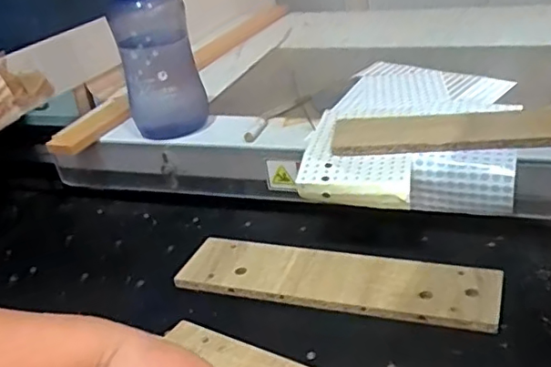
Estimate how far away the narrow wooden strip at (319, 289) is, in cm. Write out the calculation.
Endpoints: (191, 258), (500, 304)
True size ≈ 36.7 cm
Size in pixels = √((500 - 191)² + (304 - 258)²) = 312 px
Focal length ≈ 570 px
Depth = focal length × true size / size in pixels = 570 × 36.7 / 312 = 67.0 cm
